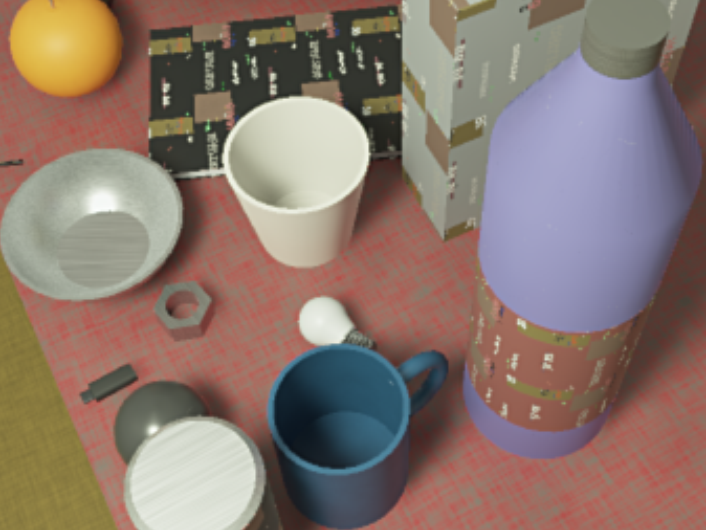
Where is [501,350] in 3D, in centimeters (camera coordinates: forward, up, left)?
(54.1, -4.3, -7.4)

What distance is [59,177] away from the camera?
0.715 metres

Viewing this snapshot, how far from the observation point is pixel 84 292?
2.261ft

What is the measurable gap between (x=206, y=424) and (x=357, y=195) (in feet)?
0.645

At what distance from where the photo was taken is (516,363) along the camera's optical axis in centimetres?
53.9

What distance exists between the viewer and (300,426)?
632mm

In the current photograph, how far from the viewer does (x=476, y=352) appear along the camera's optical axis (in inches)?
22.72

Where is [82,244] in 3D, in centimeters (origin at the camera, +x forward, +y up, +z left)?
(71.4, 1.4, 17.9)

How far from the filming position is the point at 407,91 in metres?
0.652

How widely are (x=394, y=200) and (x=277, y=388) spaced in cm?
20.8

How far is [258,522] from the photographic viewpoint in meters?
0.506

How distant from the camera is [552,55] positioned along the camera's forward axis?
596 millimetres
